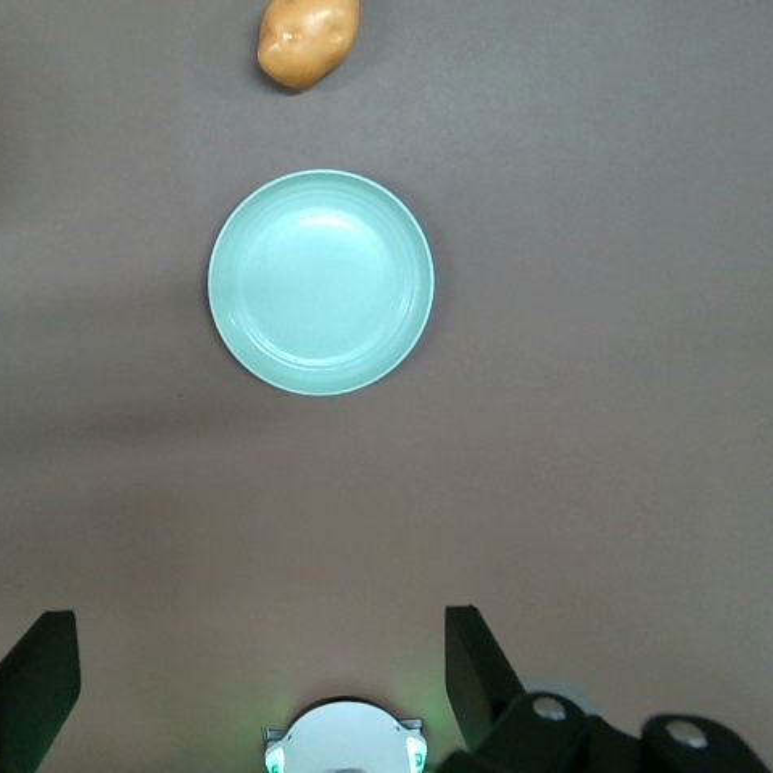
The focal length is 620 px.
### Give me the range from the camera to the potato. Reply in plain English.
The potato is at a depth of 459 millimeters.

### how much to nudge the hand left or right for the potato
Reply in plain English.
Lining my fingers up with the potato takes a sideways move of 9 millimeters right.

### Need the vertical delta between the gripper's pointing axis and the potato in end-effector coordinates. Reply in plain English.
From the hand camera's perspective, the potato is offset from the gripper centerline by 274 millimeters up.

